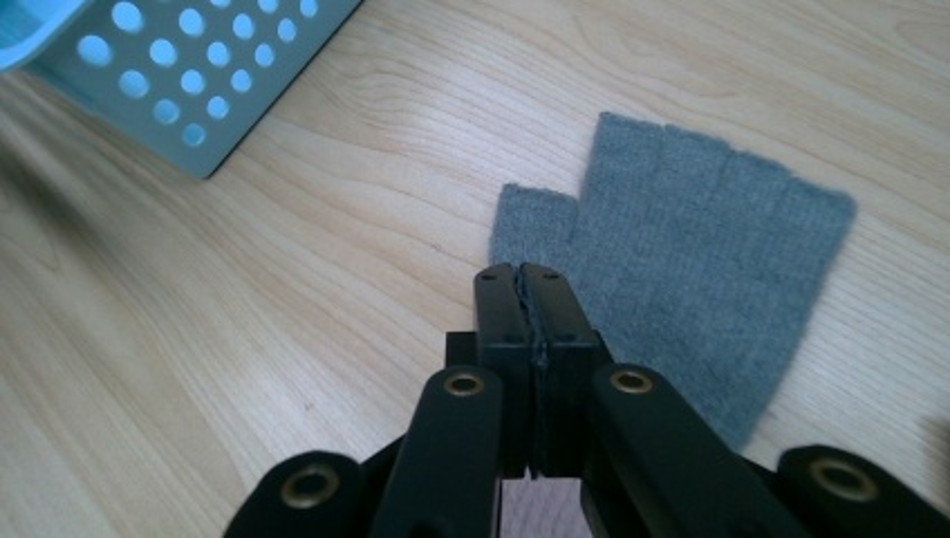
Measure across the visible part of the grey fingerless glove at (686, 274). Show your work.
True size ≈ 11.2 cm
Edge pixels: (501, 192), (806, 328)
Size in the image = √((806 − 501)² + (328 − 192)²) = 334 px
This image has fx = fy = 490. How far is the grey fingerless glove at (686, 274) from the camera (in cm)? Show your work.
Distance = focal length × true size ÷ size in the image = 490 × 11.2 ÷ 334 = 16.4 cm
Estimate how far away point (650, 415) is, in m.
0.063
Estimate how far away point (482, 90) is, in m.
0.211
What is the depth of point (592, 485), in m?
0.072
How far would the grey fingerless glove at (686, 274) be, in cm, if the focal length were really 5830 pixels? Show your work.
Distance = focal length × true size ÷ size in the image = 5830 × 11.2 ÷ 334 = 195.5 cm
